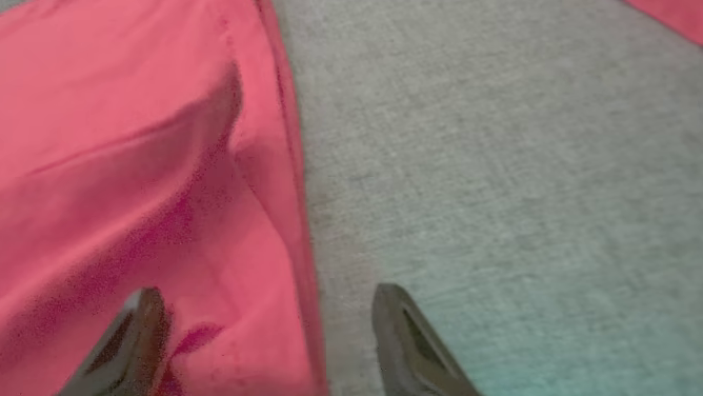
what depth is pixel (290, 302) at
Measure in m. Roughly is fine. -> About 0.09 m.
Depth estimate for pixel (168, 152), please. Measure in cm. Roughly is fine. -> About 11 cm.
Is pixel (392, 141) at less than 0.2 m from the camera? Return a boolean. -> True
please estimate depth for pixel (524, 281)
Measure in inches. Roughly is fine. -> About 4 in.
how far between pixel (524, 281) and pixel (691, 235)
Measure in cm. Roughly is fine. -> About 3 cm.
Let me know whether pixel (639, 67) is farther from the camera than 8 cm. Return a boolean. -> True
